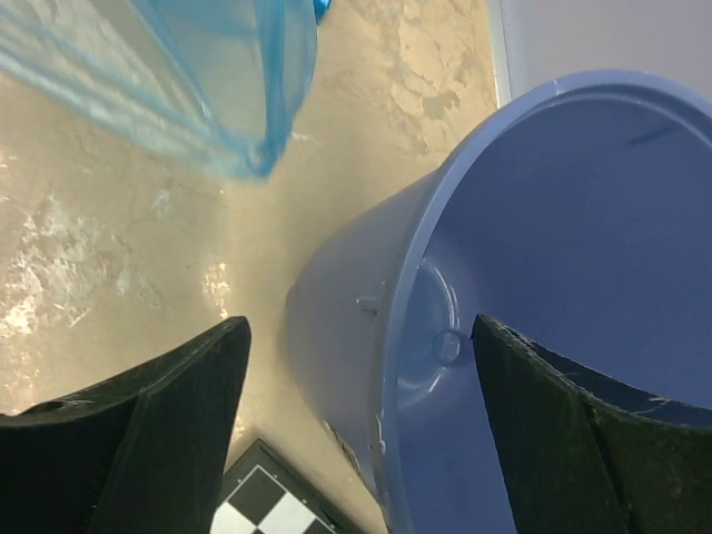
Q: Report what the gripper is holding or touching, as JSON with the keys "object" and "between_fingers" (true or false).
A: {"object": "blue bin", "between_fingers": true}
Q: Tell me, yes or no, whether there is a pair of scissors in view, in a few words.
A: No, no scissors in view.
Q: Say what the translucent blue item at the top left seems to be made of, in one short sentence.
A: It seems to be made of thin plastic film.
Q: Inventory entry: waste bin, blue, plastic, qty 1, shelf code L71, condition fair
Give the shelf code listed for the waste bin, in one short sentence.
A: The shelf code listed for the waste bin is L71.
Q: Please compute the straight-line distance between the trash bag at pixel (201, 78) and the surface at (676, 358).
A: About 0.402 m.
